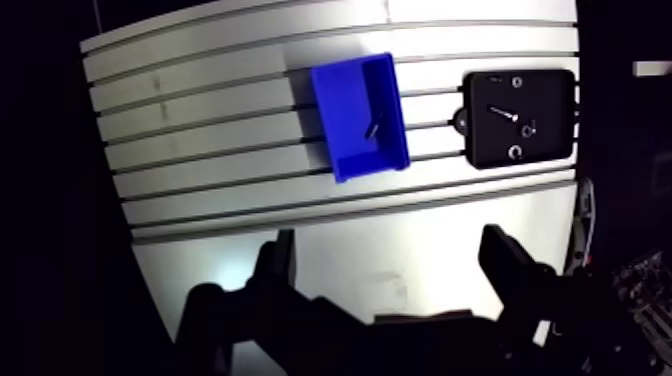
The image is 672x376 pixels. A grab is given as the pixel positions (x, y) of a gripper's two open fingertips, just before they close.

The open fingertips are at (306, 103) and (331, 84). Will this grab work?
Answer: No

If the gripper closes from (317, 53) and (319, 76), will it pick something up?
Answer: No

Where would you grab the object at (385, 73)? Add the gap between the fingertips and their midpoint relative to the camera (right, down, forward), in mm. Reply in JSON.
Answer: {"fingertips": [[302, 94], [334, 94]], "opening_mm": 41, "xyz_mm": [-4, -127, 488]}

